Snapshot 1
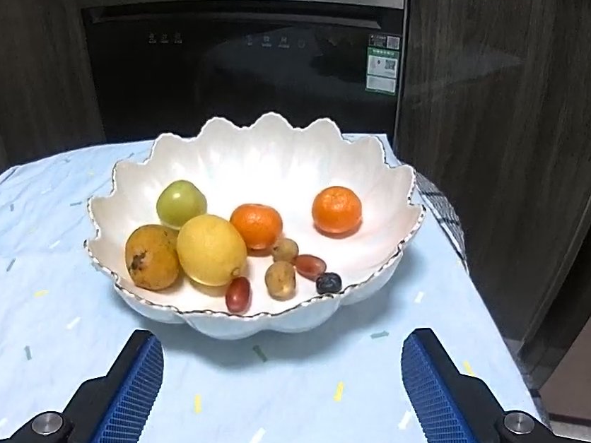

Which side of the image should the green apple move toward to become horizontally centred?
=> right
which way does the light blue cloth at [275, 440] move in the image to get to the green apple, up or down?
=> up
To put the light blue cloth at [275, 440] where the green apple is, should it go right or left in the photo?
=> left
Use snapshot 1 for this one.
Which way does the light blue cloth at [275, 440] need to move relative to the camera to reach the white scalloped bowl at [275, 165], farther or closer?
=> farther
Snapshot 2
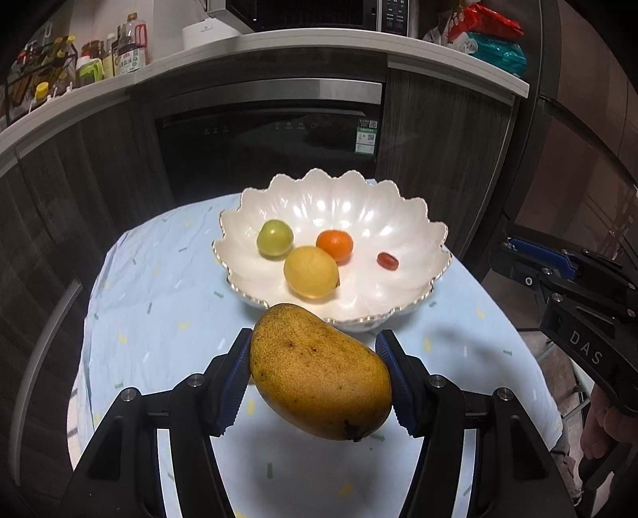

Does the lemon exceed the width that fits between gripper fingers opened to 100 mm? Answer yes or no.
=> no
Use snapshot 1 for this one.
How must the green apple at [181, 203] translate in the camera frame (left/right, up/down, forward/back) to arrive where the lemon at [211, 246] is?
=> right by 38 mm, down by 35 mm, back by 63 mm
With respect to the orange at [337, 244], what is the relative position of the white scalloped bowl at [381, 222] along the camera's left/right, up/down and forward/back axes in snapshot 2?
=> right by 75 mm, up by 41 mm, forward by 66 mm
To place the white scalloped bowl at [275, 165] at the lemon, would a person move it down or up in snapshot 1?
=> down
